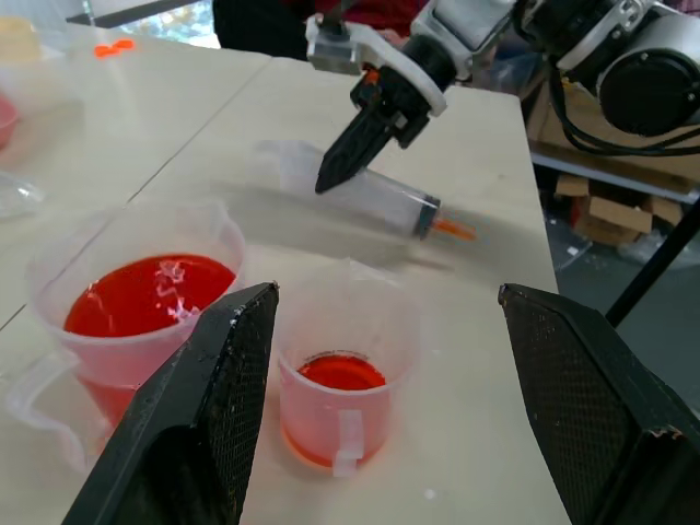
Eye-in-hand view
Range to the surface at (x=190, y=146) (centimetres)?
Somewhere near 46.3 cm.
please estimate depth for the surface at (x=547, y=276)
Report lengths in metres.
I'd estimate 0.359 m.
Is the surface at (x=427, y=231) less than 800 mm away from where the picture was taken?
Yes
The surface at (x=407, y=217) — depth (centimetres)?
34.4 cm, roughly.
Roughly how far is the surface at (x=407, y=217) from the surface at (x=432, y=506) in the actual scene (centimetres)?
The distance is about 20.5 cm.
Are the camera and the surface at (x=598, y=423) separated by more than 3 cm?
Yes
